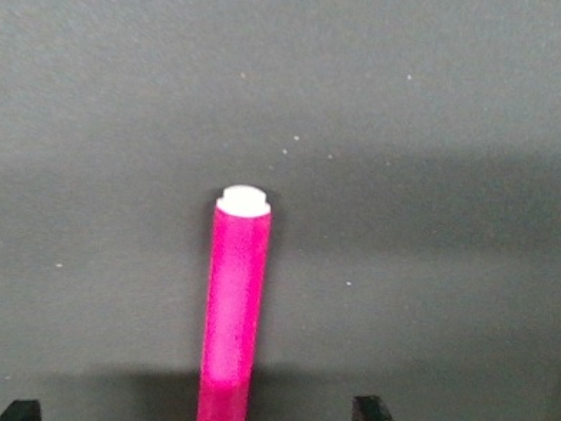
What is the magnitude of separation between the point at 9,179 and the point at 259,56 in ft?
0.27

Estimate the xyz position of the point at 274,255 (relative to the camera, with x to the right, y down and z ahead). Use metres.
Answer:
(-0.002, 0.014, 0.170)

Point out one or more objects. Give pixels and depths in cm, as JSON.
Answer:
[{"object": "pink marker", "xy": [233, 363], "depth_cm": 16.6}]

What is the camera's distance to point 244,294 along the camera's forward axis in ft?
0.53

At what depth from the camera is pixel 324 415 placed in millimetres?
186

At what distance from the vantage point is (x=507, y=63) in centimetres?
15.8

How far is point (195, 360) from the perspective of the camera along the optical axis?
17.8cm

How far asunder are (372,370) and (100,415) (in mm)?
93

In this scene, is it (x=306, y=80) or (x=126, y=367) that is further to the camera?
(x=126, y=367)

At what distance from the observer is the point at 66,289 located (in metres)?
0.17

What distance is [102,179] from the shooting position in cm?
16.0

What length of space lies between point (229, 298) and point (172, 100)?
59mm

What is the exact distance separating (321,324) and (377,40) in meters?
0.09

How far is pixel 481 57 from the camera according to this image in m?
0.16

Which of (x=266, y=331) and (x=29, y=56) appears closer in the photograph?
(x=29, y=56)

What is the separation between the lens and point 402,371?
0.600ft

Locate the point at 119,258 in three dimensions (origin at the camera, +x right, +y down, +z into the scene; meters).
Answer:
(-0.050, 0.015, 0.167)
